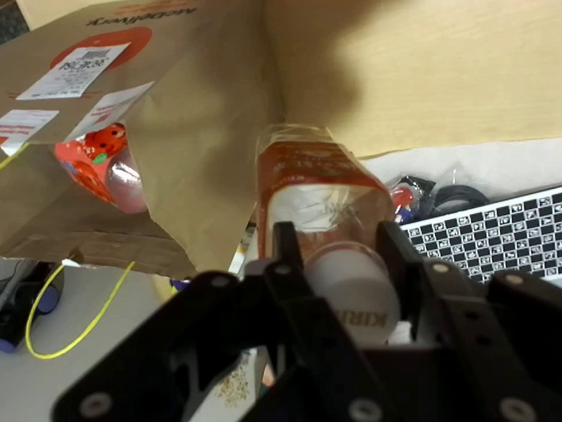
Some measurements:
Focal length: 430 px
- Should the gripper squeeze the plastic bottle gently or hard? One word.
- Gently
- How far is the point at (101,167) from me, looking through this camera?
- 42.1 cm
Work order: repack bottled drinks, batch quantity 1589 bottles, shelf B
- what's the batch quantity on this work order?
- The batch quantity is 1589 bottles.
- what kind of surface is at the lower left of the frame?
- It's a plain, light grey or whitish surface.
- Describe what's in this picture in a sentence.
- A black gripper is around a KIRIN bottle with a reddish-brown label, next to an open brown paper McDelivery bag with a red-patterned item inside, with a black-and-white patterned board on the right.
